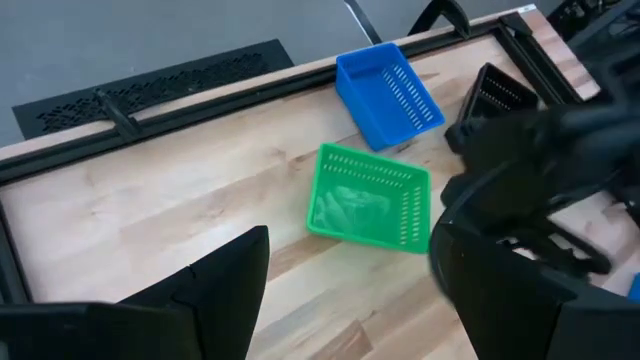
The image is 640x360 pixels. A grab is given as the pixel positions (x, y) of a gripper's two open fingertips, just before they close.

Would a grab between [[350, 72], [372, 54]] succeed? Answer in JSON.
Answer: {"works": false, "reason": "finger_hits_object"}

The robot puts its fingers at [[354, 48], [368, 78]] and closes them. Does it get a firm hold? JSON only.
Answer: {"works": true}

